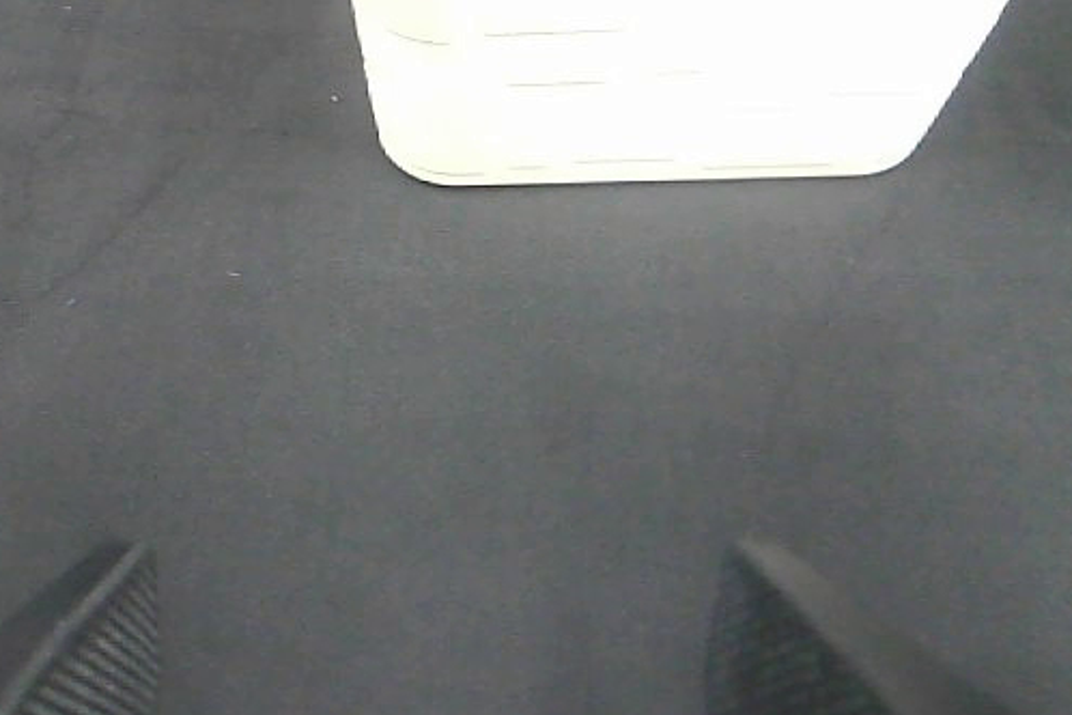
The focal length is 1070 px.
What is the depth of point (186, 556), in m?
0.345
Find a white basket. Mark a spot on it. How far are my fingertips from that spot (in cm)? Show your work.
Where the fingertips would meet: pixel (434, 619), depth ≈ 12.0 cm
White basket: pixel (694, 11), depth ≈ 34.4 cm
Forward = object depth - fingertip depth = 34.4 - 12.0 = 22.4 cm
Right of the fingertips ≈ 8.3 cm
Down from the fingertips ≈ -13.5 cm
Total distance = √(forward² + right² + down²) = √(22.4² + 8.3² + (-13.5)²) = 27.4 cm
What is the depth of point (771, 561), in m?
0.112
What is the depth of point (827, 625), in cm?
9.7
